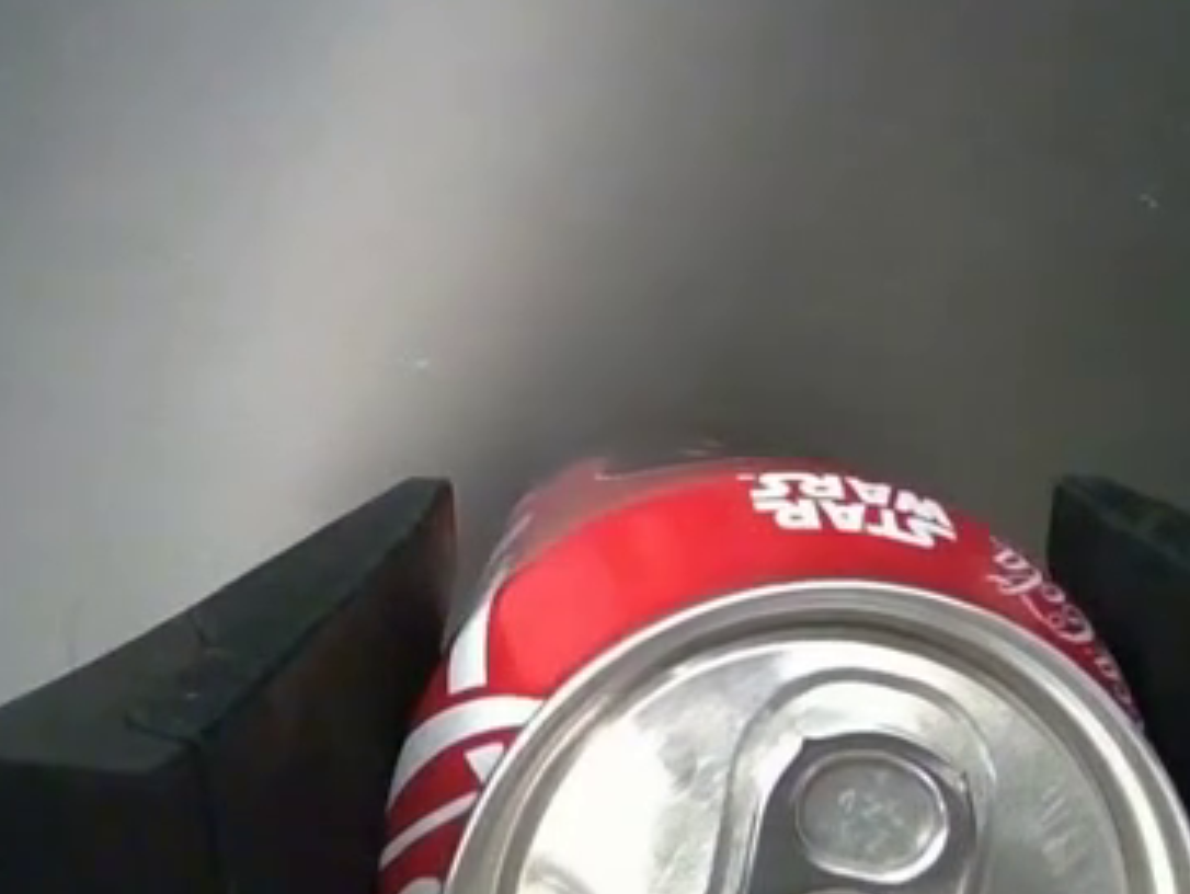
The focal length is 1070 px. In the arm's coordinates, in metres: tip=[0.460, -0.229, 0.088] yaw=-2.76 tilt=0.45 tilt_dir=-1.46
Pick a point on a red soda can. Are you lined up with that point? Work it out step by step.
Red soda can: at (784, 701)
Where the gripper would land: (755, 533)
Gap right in the image ≈ -0.006 m, after correcting for the viewing angle (in raw pixels, the point is right of the landing spot)
Gap up in the image ≈ -0.009 m
Image right, in the arm's axes = (cos(yaw), sin(yaw)) = (cos(-2.76), sin(-2.76)) = (-0.928, -0.372)
Image up, in the arm's axes = (-sin(yaw), cos(yaw)) = (0.372, -0.928)
Move = gap right × image right + gap up × image up = -0.006 × (-0.928, -0.372) + (-0.009) × (0.372, -0.928) = (0.002, 0.011) m
Goal = tip + move = (0.460, -0.229) + (0.002, 0.011) = (0.462, -0.218) m
Length of the move = √(0.002² + 0.011²) = 0.011 m
Lined up (within 0.02 m)? 0.011 < 0.02, so yes
